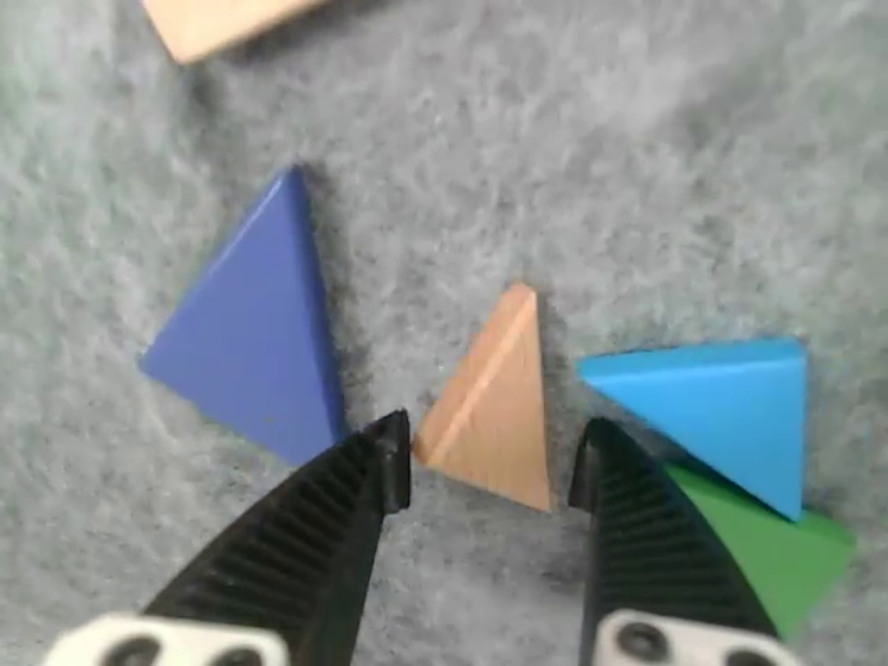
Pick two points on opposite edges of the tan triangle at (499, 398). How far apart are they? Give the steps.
Real span ≈ 2.0 cm
Edges: (435, 404), (544, 395)
Apparent span = √((544 − 435)² + (404 − 395)²) = 109 px
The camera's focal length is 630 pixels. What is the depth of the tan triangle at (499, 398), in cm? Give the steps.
Depth = focal length × real span / apparent span = 630 × 2.0 / 109 = 11.6 cm
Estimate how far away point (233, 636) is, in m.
0.07
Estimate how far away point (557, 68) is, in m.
0.09
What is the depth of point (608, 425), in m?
0.11
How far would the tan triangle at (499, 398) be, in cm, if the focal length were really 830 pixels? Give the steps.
Depth = focal length × real span / apparent span = 830 × 2.0 / 109 = 15.2 cm
